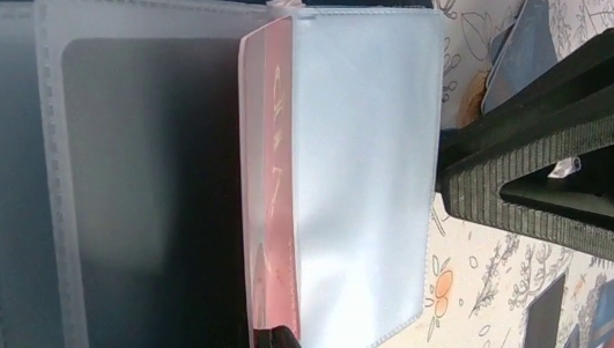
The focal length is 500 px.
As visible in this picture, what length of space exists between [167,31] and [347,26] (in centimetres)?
4.9

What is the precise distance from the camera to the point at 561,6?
240mm

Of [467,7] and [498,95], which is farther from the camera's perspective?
[498,95]

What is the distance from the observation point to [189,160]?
0.10 metres

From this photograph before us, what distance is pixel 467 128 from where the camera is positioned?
17.1cm

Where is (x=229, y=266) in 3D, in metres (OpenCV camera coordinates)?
(-0.018, 0.021, 0.113)

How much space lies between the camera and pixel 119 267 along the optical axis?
0.290ft

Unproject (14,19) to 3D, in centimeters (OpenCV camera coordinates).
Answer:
(-4.4, -2.4, 7.1)

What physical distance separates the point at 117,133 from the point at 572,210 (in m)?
0.14

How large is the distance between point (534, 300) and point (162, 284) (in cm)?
25.1

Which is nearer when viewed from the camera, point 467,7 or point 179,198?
point 179,198

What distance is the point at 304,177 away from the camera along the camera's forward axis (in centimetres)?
12.4

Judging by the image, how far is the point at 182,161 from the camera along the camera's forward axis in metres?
0.10

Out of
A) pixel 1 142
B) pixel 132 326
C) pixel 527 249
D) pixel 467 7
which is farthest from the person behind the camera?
pixel 527 249

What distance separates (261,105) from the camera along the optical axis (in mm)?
105

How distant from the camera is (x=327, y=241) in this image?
13.3cm

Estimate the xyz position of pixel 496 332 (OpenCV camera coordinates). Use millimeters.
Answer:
(92, 78, 258)

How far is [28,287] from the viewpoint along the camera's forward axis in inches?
3.13

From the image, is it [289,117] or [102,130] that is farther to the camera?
[289,117]

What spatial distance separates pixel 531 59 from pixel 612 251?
95 millimetres

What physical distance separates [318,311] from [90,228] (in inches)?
2.83

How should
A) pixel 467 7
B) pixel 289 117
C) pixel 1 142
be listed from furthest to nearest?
pixel 467 7 → pixel 289 117 → pixel 1 142

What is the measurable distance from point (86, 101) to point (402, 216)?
10.0 cm
